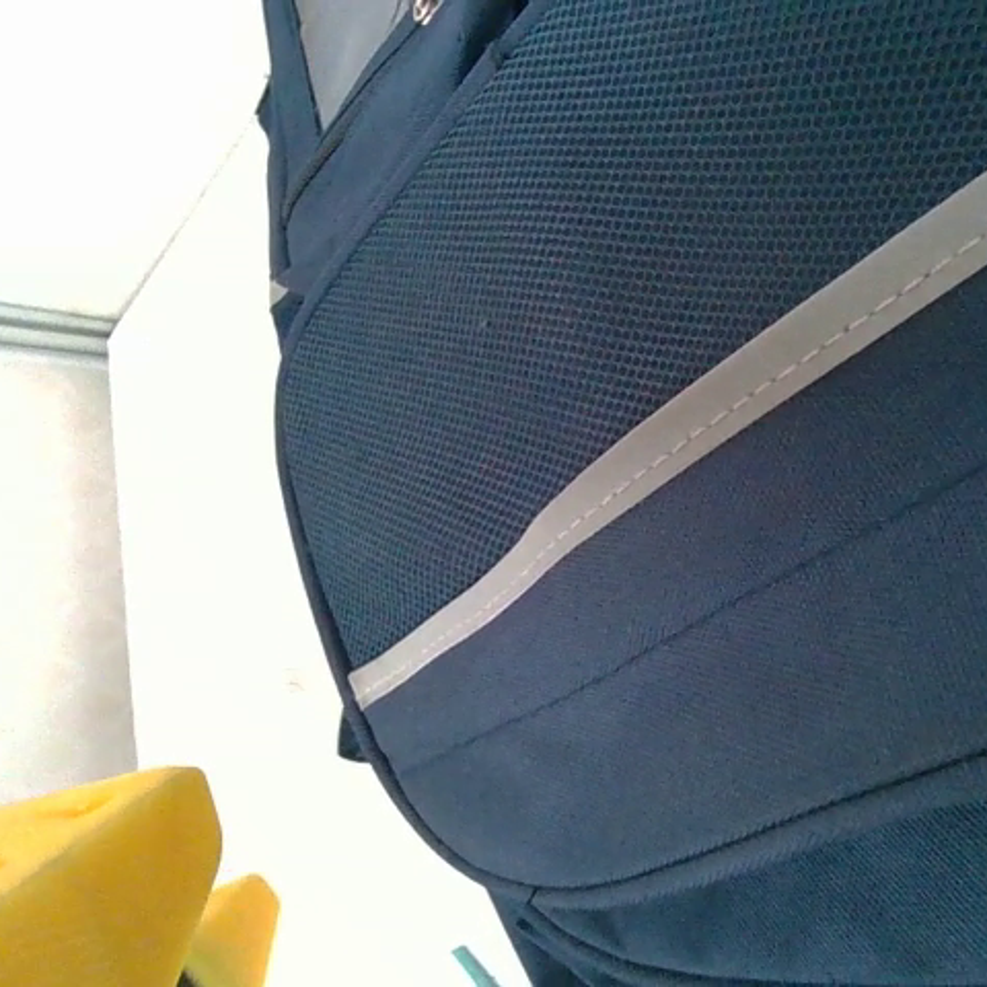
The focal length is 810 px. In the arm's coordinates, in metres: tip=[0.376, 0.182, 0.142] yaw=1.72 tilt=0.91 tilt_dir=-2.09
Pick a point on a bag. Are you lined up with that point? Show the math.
Bag: pixel (772, 385)
Where the gripper would land if it went straight down: (783, 755)
Gap right in the picture ≈ 0.002 m
Gap up in the picture ≈ 0.053 m
Picture right, in the arm's axes = (cos(yaw), sin(yaw)) = (cos(1.72), sin(1.72)) = (-0.149, 0.989)
Picture up, in the arm's axes = (-sin(yaw), cos(yaw)) = (-0.989, -0.149)
Move = gap right × picture right + gap up × picture up = 0.002 × (-0.149, 0.989) + 0.053 × (-0.989, -0.149) = (-0.053, -0.006) m
Target = tip + move = (0.376, 0.182) + (-0.053, -0.006) = (0.323, 0.176) m
Distance to move = √((-0.053)² + (-0.006)²) = 0.053 m
Lined up (within 0.02 m)? 0.053 ≥ 0.02, so no
